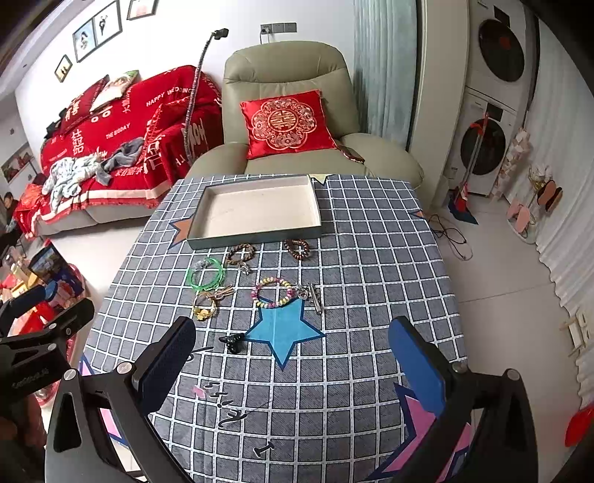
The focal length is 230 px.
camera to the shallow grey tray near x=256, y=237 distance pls Around 18.4 inches.
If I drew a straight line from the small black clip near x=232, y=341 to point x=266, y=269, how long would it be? Around 6.1 inches.
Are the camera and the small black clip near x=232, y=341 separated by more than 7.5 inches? Yes.
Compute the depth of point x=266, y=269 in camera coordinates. Around 17.2 inches.
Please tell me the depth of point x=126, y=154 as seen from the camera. Around 42.1 inches.
